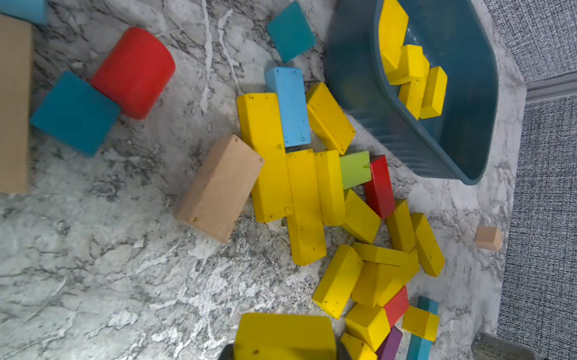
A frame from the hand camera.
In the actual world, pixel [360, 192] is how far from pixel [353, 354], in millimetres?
around 148 millimetres
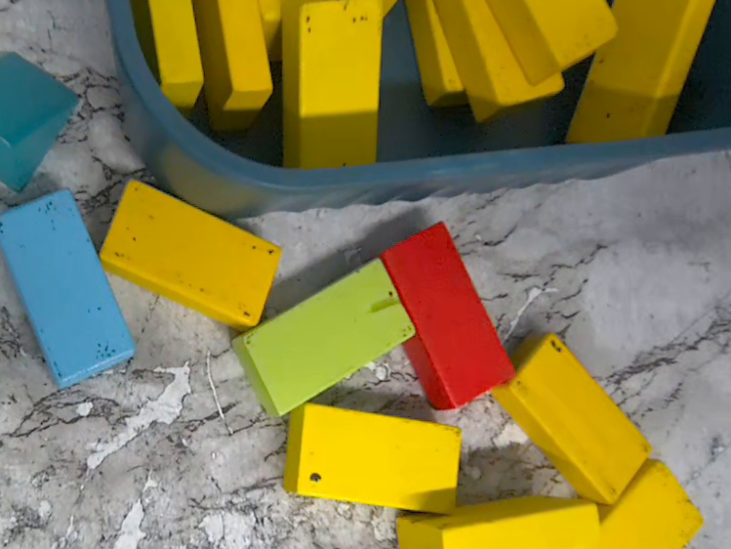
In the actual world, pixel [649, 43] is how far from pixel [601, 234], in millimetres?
around 66 millimetres
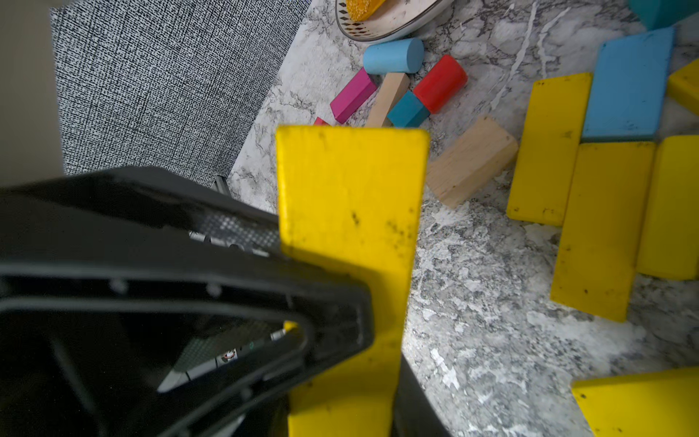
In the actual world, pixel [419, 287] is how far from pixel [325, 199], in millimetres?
around 183 millimetres
